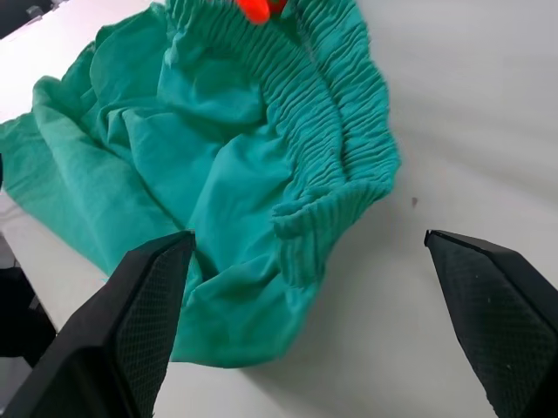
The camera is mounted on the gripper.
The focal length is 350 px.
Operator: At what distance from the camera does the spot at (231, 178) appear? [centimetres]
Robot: Somewhere near 14.4 centimetres.
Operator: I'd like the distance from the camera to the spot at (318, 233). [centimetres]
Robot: That's 9.9 centimetres.
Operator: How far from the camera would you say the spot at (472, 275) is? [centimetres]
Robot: The spot at (472, 275) sits about 8.0 centimetres away.
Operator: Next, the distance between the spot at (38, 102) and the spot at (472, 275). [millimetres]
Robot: The distance is about 255 millimetres.
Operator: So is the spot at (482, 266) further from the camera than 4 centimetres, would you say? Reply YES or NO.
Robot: YES
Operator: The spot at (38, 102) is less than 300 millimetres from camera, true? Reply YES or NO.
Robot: YES
